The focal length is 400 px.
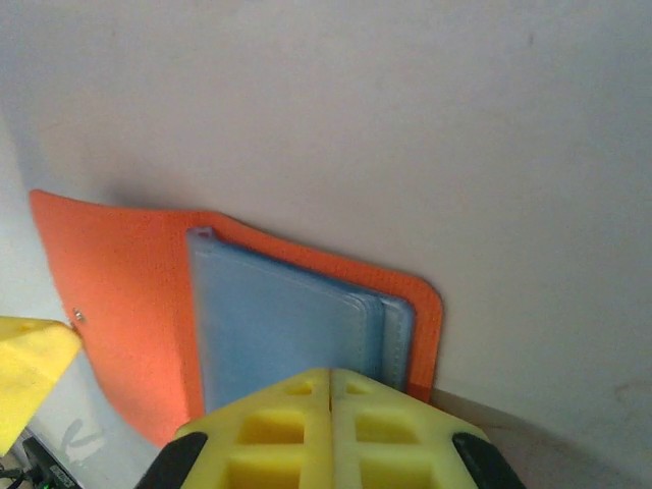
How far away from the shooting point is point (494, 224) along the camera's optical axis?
0.231 feet

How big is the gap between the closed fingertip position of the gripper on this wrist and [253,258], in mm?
37

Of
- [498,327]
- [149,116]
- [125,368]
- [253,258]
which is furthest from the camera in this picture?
[125,368]

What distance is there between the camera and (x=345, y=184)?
0.286ft

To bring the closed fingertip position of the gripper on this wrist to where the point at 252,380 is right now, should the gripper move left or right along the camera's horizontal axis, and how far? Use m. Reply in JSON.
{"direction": "left", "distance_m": 0.022}

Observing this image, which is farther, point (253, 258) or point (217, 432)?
point (253, 258)

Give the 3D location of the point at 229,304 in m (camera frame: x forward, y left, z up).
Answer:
(0.112, 0.026, -0.017)

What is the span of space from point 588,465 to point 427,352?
0.034 meters

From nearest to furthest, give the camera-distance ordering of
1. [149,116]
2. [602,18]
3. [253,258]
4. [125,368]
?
[602,18]
[253,258]
[149,116]
[125,368]

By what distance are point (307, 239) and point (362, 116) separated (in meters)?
0.033

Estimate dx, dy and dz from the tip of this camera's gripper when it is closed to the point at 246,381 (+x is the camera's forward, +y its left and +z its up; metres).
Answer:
(0.025, 0.025, -0.007)

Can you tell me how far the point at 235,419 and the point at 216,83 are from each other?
80 millimetres

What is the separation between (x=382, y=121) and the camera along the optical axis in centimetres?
7.8

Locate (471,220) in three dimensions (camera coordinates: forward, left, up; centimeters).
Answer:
(7.3, -2.7, 0.4)

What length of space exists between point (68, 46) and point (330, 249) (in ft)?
0.423

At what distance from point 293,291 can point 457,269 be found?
3.9 cm

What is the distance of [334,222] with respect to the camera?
3.64 inches

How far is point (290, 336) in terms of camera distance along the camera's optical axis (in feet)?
0.332

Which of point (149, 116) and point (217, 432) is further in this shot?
point (149, 116)

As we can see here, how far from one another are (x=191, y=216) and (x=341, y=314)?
5.8 cm

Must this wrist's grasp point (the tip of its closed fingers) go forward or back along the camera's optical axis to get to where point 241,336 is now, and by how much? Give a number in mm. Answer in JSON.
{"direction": "forward", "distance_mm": 19}

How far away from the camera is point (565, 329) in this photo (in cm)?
6.8

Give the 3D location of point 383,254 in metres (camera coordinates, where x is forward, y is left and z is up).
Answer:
(0.087, -0.013, -0.002)

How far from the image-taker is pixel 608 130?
57mm

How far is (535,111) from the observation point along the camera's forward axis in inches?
2.42

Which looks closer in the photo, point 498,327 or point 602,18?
point 602,18

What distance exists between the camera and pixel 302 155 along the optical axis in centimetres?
9.2
